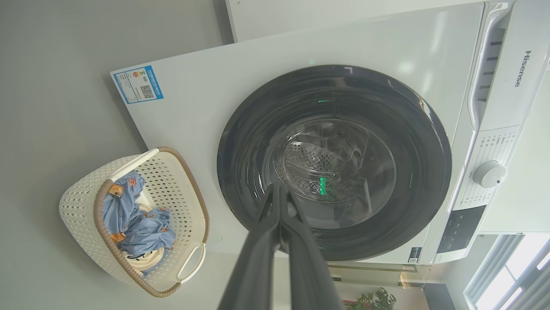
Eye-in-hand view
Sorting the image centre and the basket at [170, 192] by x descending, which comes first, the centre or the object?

The centre

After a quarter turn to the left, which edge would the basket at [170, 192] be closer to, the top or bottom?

Bottom

